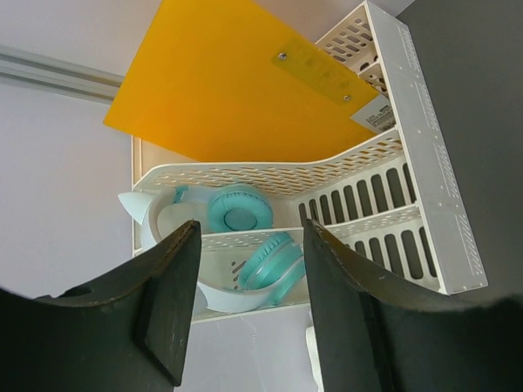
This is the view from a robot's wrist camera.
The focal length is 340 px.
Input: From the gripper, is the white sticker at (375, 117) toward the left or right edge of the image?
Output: right
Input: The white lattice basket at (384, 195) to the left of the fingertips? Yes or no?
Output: no
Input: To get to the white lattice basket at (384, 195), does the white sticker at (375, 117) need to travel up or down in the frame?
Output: down
